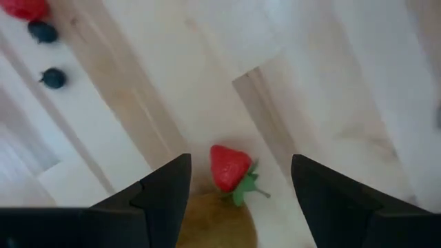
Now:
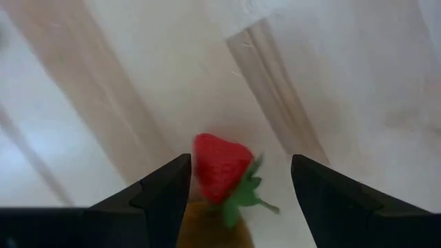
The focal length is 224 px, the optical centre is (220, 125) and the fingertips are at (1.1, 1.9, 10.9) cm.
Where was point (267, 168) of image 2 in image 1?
[261, 167]
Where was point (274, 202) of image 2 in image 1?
[268, 190]
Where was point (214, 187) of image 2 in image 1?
[226, 181]
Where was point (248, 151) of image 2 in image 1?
[249, 156]
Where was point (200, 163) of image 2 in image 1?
[217, 164]
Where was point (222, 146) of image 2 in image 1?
[231, 153]
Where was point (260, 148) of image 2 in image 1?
[257, 153]
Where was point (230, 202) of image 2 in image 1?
[237, 190]
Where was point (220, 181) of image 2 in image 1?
[231, 175]
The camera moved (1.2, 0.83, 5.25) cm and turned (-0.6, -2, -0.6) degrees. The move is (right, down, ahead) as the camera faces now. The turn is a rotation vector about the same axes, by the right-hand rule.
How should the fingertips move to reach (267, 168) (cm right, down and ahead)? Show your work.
Match in image 1: (261, 167)
Lens distortion: small
Corrected for the turn = (261, 167) rotated by (0.6, 2, 0.6) degrees = (269, 165)
Shift in y = 165 - 168 = -3 px, too small to triangulate
Depth ~ 12.7 cm
Right of the camera = (x - centre x) * depth / focal length = (267 - 220) * 12.7 / 224 = 2.7 cm
Down from the camera = (y - centre y) * depth / focal length = (168 - 125) * 12.7 / 224 = 2.4 cm
Offset = (right, down, depth) - fingertips = (2.7, 2.4, 12.7) - (1.1, 1.9, 10.9) = (1.6, 0.5, 1.8) cm
Between the fingers? maybe
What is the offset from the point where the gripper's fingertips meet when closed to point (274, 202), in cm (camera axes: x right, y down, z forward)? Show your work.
Match in image 1: (268, 190)
Lens distortion: small, but the shift is too small to rely on once the turn is undone
Depth ~ 13.2 cm
Right of the camera = (x - centre x) * depth / focal length = (274 - 220) * 13.2 / 224 = 3.2 cm
Down from the camera = (y - centre y) * depth / focal length = (202 - 125) * 13.2 / 224 = 4.5 cm
Offset = (right, down, depth) - fingertips = (3.2, 4.5, 13.2) - (1.1, 1.9, 10.9) = (2.1, 2.6, 2.3) cm
Between the fingers? no
